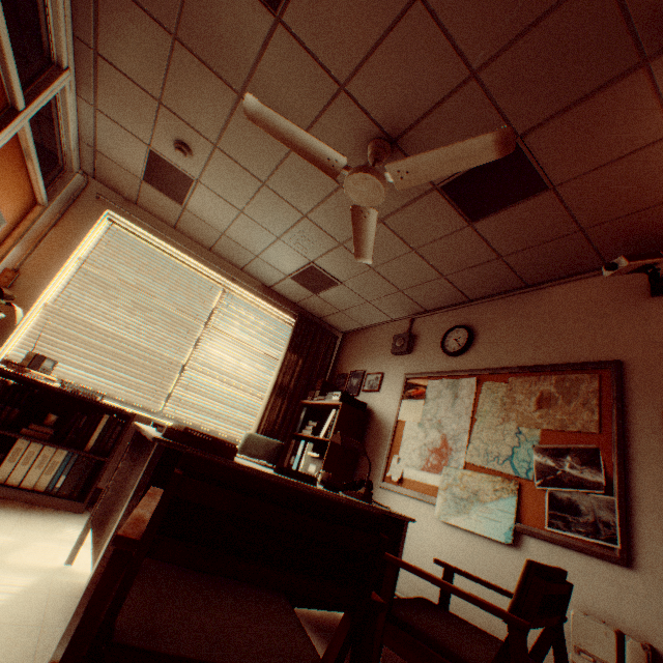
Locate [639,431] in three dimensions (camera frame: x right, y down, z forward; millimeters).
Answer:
(2197, 713, 2363)

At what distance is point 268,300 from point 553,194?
13.4 ft

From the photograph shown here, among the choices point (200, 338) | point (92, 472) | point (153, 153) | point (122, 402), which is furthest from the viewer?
point (200, 338)

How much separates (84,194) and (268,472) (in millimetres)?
4392

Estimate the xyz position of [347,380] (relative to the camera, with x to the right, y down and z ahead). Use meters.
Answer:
(0.26, 0.80, 5.41)

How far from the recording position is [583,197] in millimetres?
2531

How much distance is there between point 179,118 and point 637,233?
4045mm

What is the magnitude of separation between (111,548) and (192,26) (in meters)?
3.28

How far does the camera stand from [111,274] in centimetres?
441

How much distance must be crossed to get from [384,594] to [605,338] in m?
2.67

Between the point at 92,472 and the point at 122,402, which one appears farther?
the point at 122,402

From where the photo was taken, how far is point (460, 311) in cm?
425

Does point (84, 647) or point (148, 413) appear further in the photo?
point (148, 413)

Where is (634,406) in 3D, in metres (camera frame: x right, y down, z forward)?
(2.24, 0.56, 2.45)

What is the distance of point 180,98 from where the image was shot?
2.86 metres

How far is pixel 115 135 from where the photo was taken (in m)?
3.49

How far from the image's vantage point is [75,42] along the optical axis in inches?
106

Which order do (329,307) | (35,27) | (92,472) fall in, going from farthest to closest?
(329,307) → (92,472) → (35,27)

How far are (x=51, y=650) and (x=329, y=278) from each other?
405cm

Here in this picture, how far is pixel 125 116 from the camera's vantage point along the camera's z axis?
3.22m

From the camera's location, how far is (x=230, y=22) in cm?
222

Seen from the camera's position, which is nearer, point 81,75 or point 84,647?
point 84,647

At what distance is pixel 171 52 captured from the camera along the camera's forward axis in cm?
253
